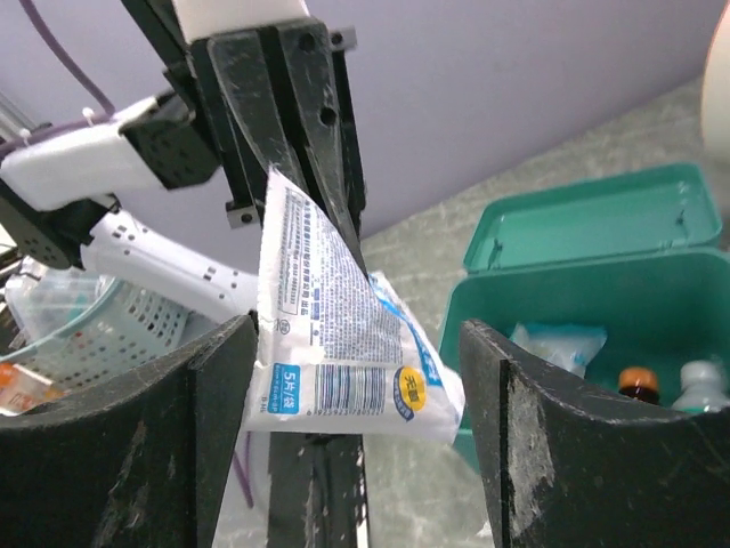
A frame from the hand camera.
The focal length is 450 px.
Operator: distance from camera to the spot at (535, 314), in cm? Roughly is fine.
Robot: Somewhere near 43 cm.
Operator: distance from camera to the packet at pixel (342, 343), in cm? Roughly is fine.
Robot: Somewhere near 16 cm.
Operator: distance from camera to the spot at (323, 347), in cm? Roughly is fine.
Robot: Somewhere near 15 cm.
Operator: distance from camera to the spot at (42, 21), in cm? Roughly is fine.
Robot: Somewhere near 55 cm.
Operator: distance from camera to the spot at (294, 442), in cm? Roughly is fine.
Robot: Somewhere near 54 cm.
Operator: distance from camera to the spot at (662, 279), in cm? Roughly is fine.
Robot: Somewhere near 36 cm.
